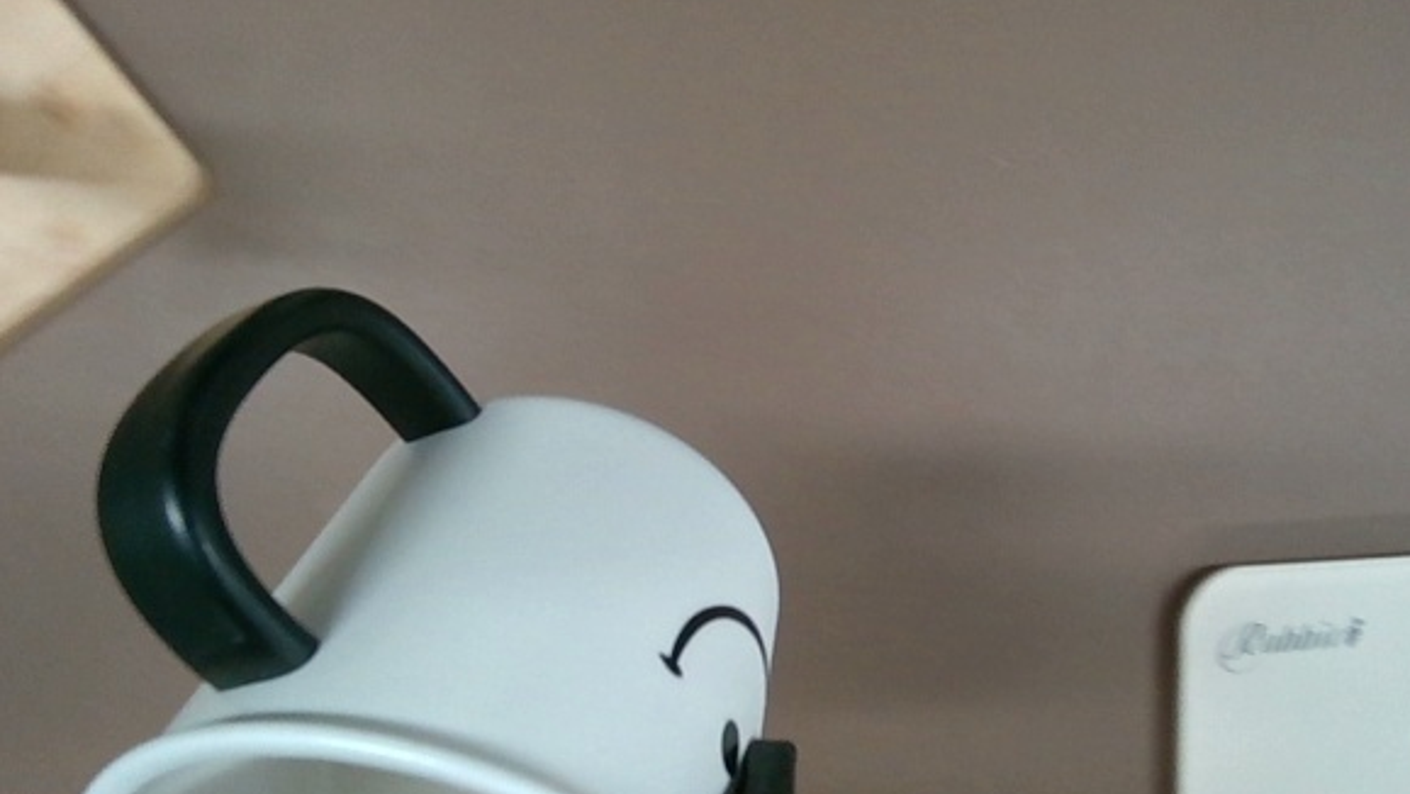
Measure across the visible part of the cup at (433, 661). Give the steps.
Actual size ≈ 8.9 cm
Opposite edges: (160, 634), (764, 695)
Size in pixels = sqrt((764 - 160)^2 + (695 - 634)^2) = 607 px
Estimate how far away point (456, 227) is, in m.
0.448
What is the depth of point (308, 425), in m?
0.446
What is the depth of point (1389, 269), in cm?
51.7
